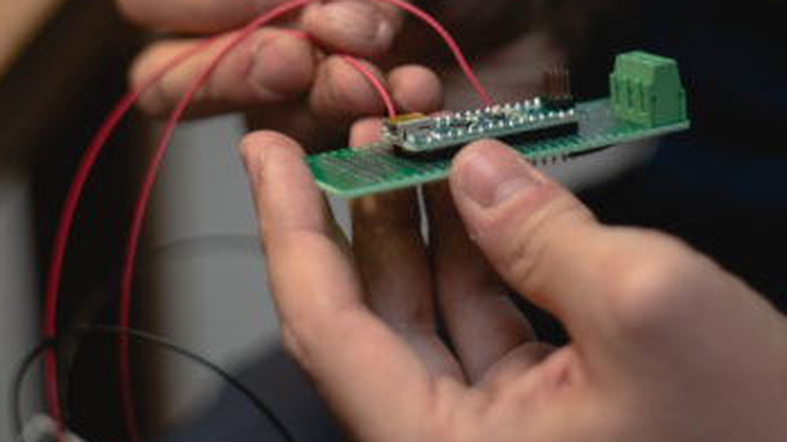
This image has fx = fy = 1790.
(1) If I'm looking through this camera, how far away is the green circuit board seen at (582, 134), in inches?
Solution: About 18.1 in.
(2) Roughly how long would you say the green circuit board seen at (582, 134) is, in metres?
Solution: About 0.096 m.
